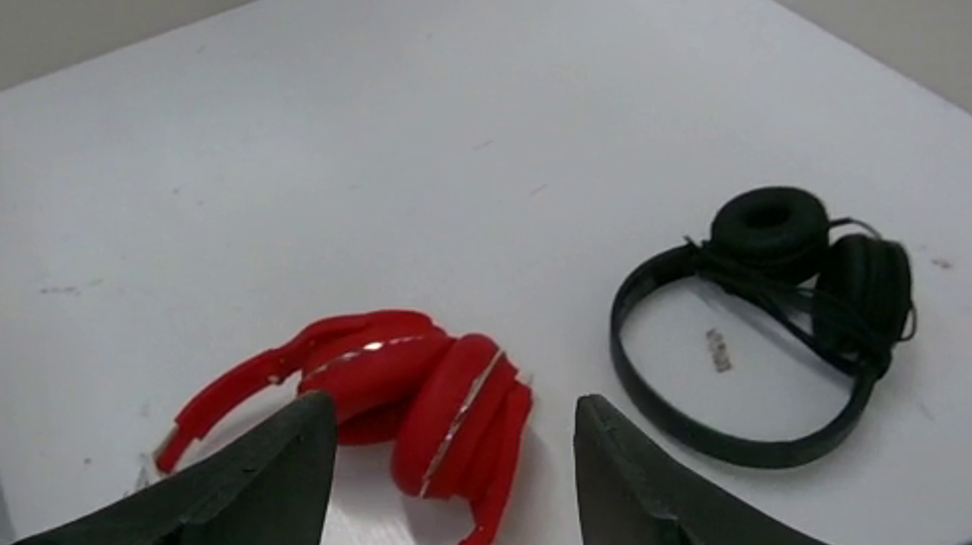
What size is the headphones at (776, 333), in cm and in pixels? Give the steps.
Physical size ~ 14.2 cm
Edges: (656, 256), (869, 393)
Size in the image = sqrt((869 - 656)**2 + (393 - 256)**2) = 253 px
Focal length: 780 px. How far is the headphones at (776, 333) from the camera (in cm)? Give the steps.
Depth = focal length * physical size / size in the image = 780 * 14.2 / 253 = 43.8 cm
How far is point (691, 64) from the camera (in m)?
0.64
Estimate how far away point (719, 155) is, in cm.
56.8
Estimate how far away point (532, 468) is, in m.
0.42
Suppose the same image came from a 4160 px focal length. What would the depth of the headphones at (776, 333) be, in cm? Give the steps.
Depth = focal length * physical size / size in the image = 4160 * 14.2 / 253 = 233.5 cm
